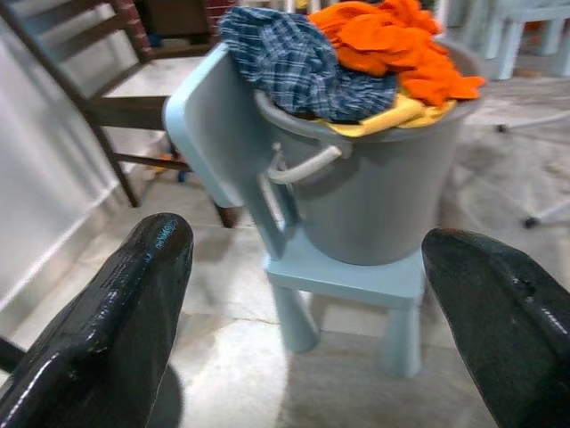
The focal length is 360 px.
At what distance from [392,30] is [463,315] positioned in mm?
446

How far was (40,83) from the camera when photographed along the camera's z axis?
3.435ft

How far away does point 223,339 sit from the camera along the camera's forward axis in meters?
0.928

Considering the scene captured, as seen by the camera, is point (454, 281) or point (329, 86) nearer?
point (454, 281)

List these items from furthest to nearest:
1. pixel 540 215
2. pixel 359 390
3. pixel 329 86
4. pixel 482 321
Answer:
pixel 540 215 > pixel 359 390 > pixel 329 86 > pixel 482 321

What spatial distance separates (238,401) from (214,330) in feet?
0.640

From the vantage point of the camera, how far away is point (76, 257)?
120.2 cm

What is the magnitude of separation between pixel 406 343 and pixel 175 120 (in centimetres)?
62.6

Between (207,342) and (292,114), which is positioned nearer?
(292,114)

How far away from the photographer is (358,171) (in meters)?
0.480

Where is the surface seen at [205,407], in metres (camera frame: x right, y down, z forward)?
(-0.188, 0.435, 0.820)

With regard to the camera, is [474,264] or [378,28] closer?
[474,264]

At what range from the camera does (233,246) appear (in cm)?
115.2

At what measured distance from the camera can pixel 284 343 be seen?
886mm

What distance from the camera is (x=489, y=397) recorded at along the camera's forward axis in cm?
7.4

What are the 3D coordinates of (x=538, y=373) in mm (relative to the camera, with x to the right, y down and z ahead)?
(43, 27, 62)

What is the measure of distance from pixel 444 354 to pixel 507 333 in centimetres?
89.1

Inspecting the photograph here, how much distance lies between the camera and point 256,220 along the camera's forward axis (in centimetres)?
63.0

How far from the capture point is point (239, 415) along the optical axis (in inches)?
31.50

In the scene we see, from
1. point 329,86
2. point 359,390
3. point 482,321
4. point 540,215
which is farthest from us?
point 540,215

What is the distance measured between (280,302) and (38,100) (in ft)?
3.027

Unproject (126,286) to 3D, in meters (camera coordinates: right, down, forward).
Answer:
(-0.029, 0.013, 0.066)

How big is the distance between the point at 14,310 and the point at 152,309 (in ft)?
4.049
